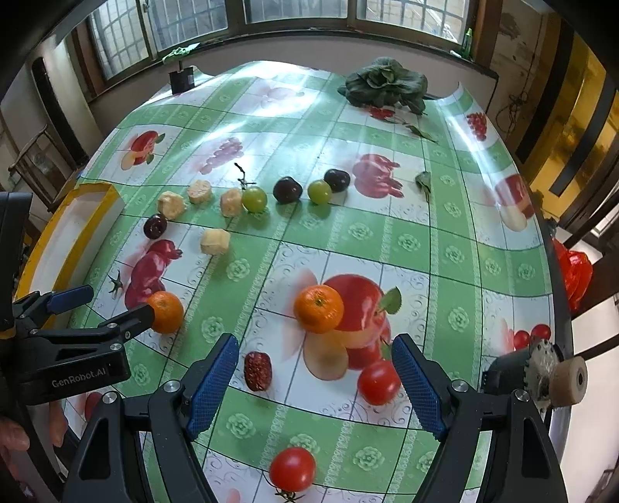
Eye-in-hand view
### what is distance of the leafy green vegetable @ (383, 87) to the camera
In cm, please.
31.6 cm

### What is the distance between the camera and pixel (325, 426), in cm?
14.8 cm

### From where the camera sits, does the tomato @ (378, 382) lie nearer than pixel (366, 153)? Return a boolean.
true

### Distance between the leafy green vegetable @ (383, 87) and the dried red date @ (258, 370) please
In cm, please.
46.4 cm

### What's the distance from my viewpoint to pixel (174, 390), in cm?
6.8 cm

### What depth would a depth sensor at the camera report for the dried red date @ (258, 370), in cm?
15.3 cm

